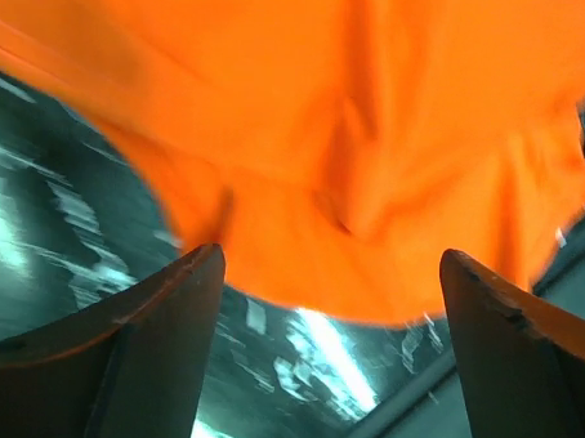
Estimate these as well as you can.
The approach-axis offset between the TCP and the orange cloth near 340,70 is 13.5 cm.
I need to move sideways to line up with the orange cloth near 340,70, and the move is 0.2 cm to the right.
